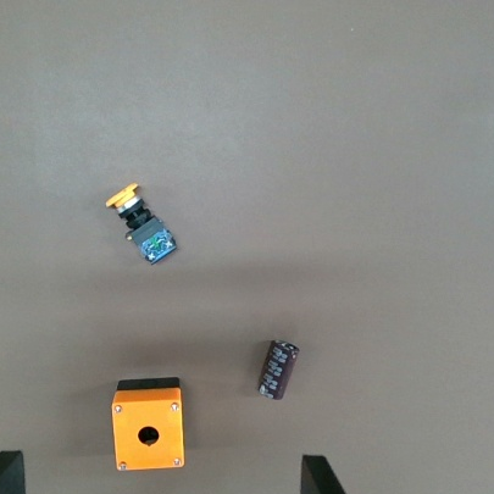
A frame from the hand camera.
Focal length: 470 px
left or right of the gripper, the dark cylinder at pixel (283, 354)?
right

The gripper tips — how far from the orange box at pixel (148, 405)?
34 centimeters

